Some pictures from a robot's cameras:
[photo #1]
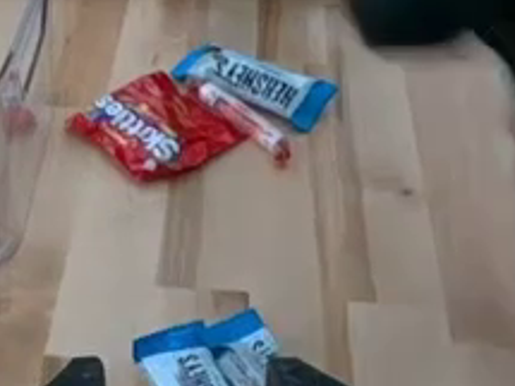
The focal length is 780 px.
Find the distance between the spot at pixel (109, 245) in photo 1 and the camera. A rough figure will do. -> around 0.37m
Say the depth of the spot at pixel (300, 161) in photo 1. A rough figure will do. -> around 0.43m
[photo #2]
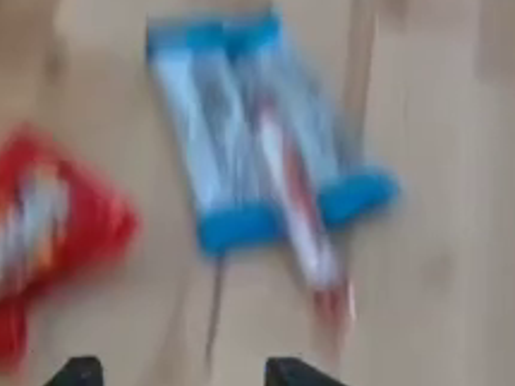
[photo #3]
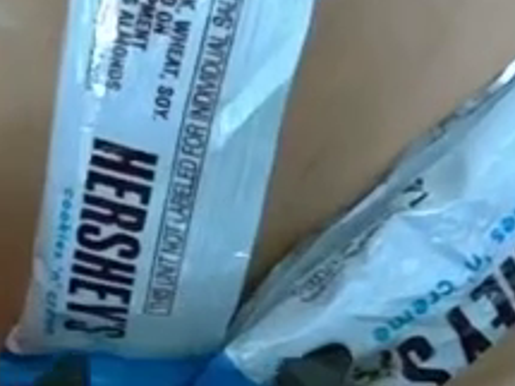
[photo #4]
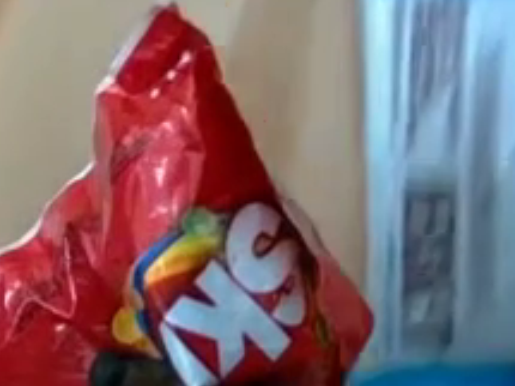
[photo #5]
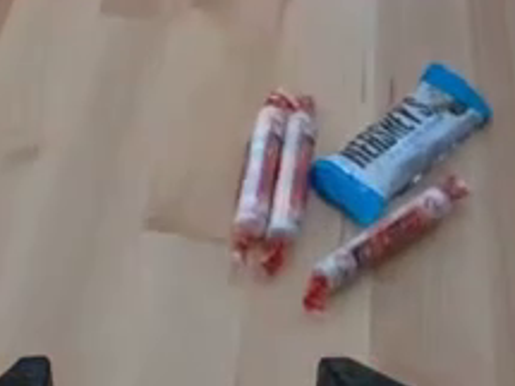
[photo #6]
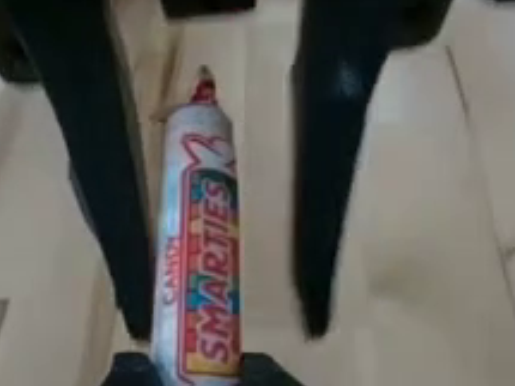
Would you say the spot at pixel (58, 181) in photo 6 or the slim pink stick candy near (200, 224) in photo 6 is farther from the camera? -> the spot at pixel (58, 181) in photo 6
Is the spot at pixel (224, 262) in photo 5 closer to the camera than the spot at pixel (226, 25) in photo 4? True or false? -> false
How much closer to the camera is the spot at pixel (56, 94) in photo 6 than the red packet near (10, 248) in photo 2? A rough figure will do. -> 0.12m
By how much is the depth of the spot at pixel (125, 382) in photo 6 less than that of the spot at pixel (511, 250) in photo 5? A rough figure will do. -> 0.23m
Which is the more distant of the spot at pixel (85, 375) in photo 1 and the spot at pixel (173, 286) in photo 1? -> the spot at pixel (173, 286) in photo 1
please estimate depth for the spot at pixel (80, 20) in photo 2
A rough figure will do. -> around 0.32m
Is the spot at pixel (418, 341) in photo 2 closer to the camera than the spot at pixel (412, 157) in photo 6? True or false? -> true
